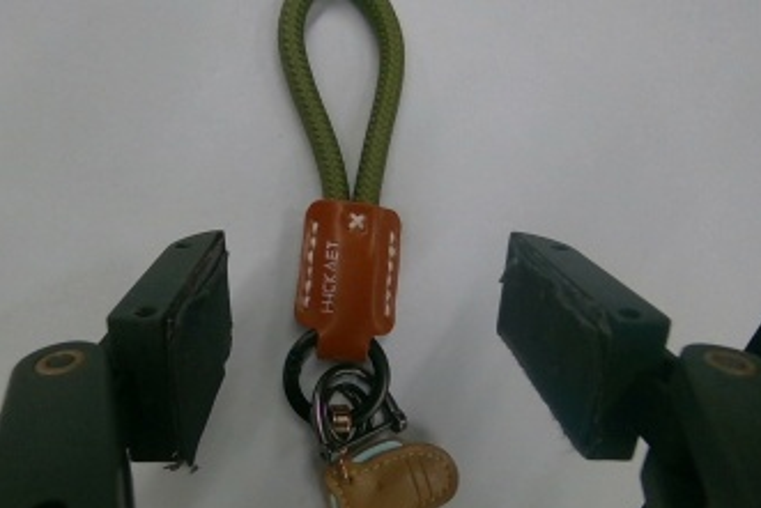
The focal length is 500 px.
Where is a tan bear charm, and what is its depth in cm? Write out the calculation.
Position in the image: (391, 483)
Edges: (332, 496), (451, 496)
Apparent size = 451 - 332 = 119 px
Actual size: about 3.1 cm
Distance = focal length * actual size / apparent size = 500 * 3.1 / 119 = 13.0 cm
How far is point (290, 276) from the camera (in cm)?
13.5
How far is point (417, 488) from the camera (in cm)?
12.9
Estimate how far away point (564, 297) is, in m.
0.085
